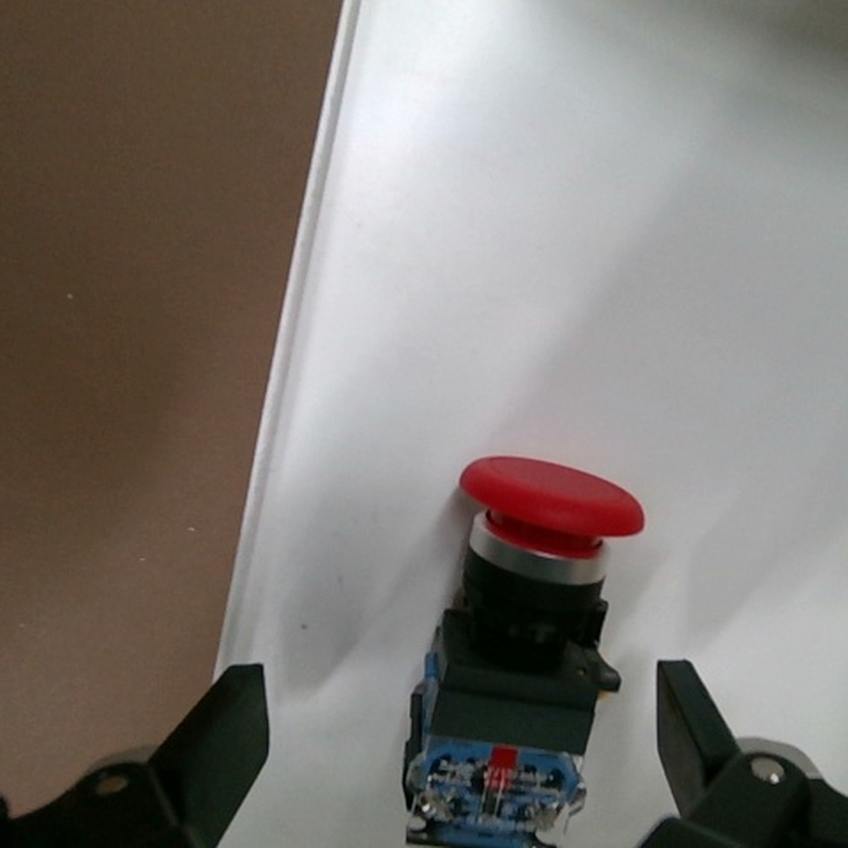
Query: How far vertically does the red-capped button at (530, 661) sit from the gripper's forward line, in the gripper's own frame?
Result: up by 1.6 centimetres
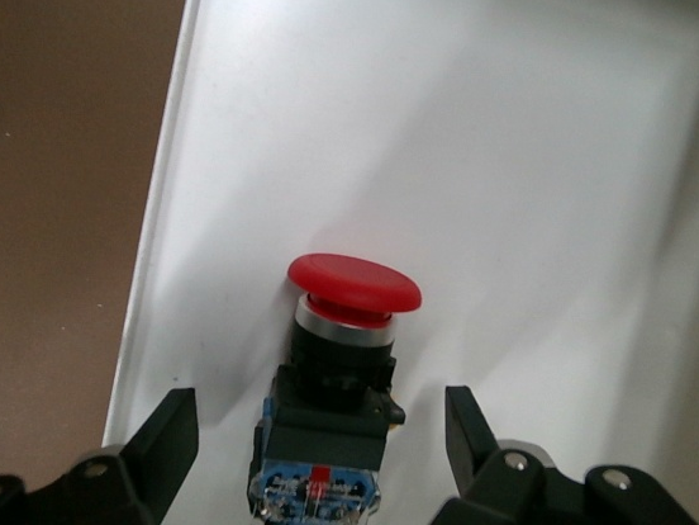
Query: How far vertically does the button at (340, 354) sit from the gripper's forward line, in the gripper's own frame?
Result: up by 2.9 centimetres
